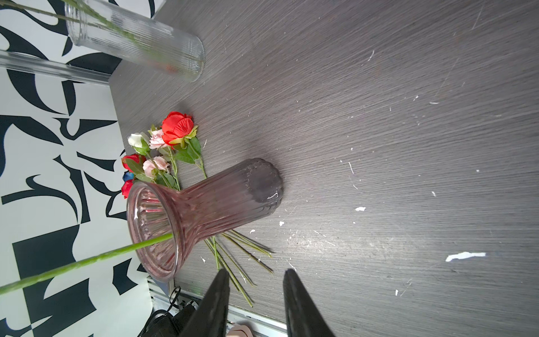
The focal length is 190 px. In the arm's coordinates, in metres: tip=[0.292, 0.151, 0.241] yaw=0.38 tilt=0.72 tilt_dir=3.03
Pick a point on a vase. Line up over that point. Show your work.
Vase: at (105, 28)
Where the gripper would land: (351, 186)
Offset right in the image ~ -0.319 m
Offset up in the image ~ 0.222 m
Image right, in the arm's axes = (cos(yaw), sin(yaw)) = (cos(0.38), sin(0.38)) = (0.929, 0.371)
Image up, in the arm's axes = (-sin(yaw), cos(yaw)) = (-0.371, 0.929)
Move = offset right * image right + offset up * image up = -0.319 * (0.929, 0.371) + 0.222 * (-0.371, 0.929) = (-0.379, 0.088) m
Goal = tip + move = (0.292, 0.151) + (-0.379, 0.088) = (-0.087, 0.239) m
Distance to move = sqrt((-0.379)**2 + 0.088**2) = 0.389 m
Lined up before moving (within 0.02 m)? 0.389 >= 0.02, so no
